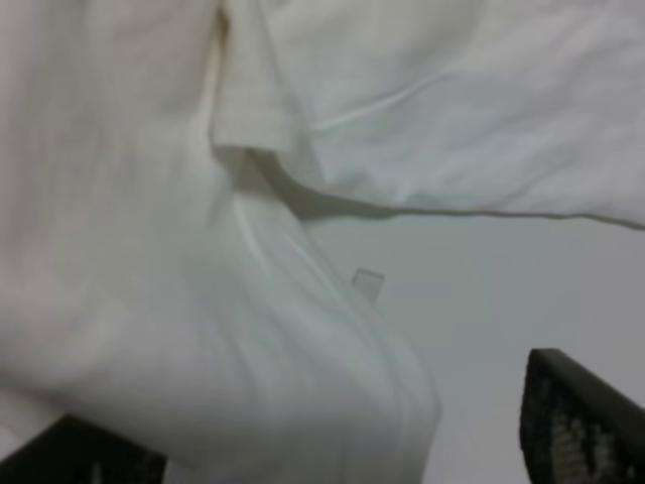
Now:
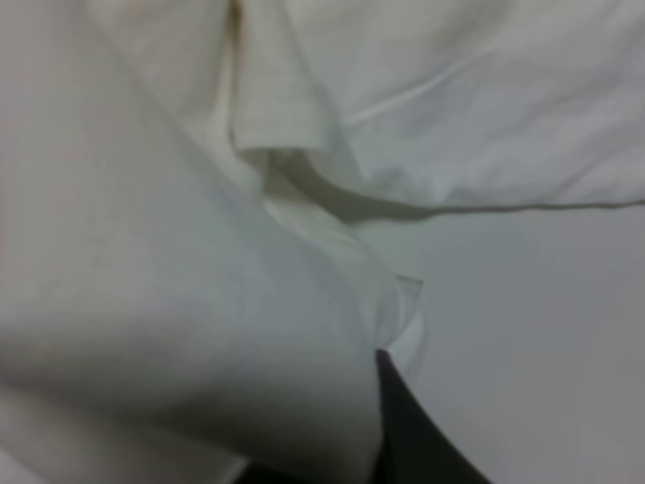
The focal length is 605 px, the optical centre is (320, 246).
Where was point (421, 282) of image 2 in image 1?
[381, 276]
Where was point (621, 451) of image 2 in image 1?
hidden
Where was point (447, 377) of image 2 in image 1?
[400, 365]
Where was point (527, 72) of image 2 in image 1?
[486, 89]
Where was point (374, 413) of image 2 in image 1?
on the gripper
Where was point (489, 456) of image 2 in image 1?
[434, 441]
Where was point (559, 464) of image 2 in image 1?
[498, 452]
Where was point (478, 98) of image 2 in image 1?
[440, 110]
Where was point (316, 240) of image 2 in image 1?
[287, 230]
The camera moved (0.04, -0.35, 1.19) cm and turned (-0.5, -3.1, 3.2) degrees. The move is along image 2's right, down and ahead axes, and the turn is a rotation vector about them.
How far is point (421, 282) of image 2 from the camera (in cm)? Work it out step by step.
Same point in image 1: (381, 276)
Lens distortion: small
Without the rotation = (381, 276) rotated by (0.5, 3.1, -3.2) degrees = (416, 267)
Parallax in y = 267 - 282 = -15 px
Pixels from centre = 267 - 246 = 21 px
Depth = (focal length × move down - pixels from centre × move ahead) / parallax = (605 × (-0.35) - 21 × 1.19) / (-15) = (-211.75 - 24.99) / (-15) = -236.74 / (-15) = 15.8 cm
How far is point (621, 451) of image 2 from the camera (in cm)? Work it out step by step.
Same point in image 1: hidden, so can't triangulate
Estimated depth ≈ 18.9 cm
